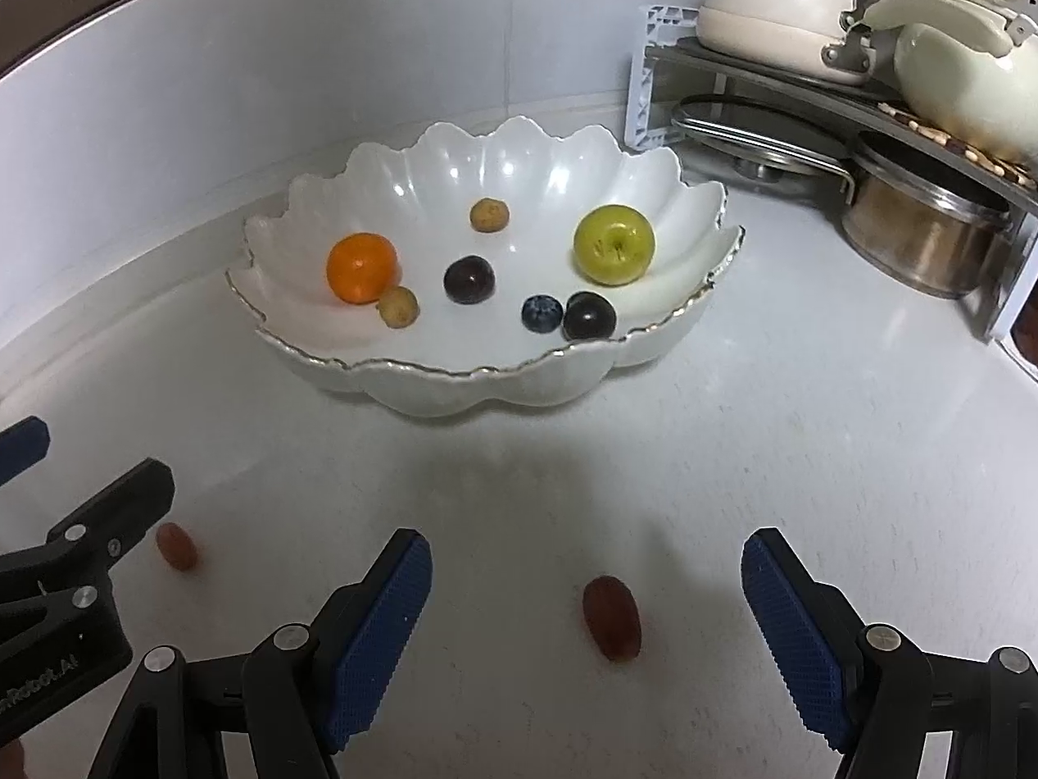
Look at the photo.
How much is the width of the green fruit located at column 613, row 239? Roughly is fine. 5cm
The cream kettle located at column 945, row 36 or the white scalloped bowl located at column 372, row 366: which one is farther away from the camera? the cream kettle
